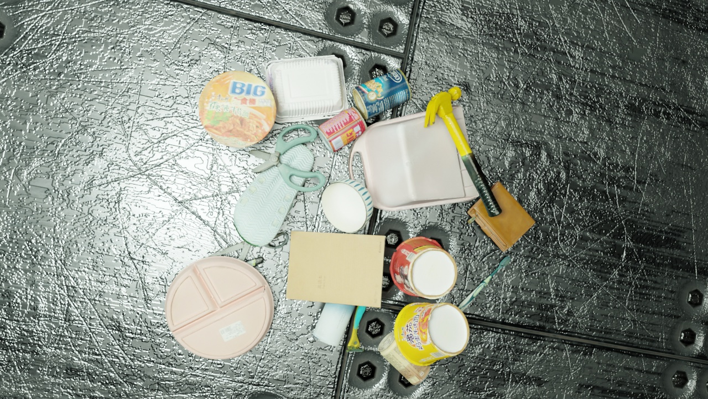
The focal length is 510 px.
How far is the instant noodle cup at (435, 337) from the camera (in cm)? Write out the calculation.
Edge pixels: (392, 332), (469, 332)
Real span parallel to the image plane ~ 16.5 cm
Span in the image = 469 - 392 = 77 px
Depth = focal length * real span / span in the image = 510 * 16.5 / 77 = 109.3 cm
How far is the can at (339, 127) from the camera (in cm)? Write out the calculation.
Edge pixels: (323, 141), (362, 116)
Real span parallel to the image plane ~ 10.0 cm
Span in the image = sqrt((362 - 323)**2 + (141 - 116)**2) = 46 px
Depth = focal length * real span / span in the image = 510 * 10.0 / 46 = 110.9 cm
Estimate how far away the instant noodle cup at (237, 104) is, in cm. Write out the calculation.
Edge pixels: (198, 109), (276, 109)
Real span parallel to the image plane ~ 16.1 cm
Span in the image = 276 - 198 = 78 px
Depth = focal length * real span / span in the image = 510 * 16.1 / 78 = 105.3 cm
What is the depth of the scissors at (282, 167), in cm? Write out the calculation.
Edge pixels: (255, 172), (319, 172)
Real span parallel to the image plane ~ 13.7 cm
Span in the image = 319 - 255 = 64 px
Depth = focal length * real span / span in the image = 510 * 13.7 / 64 = 109.2 cm
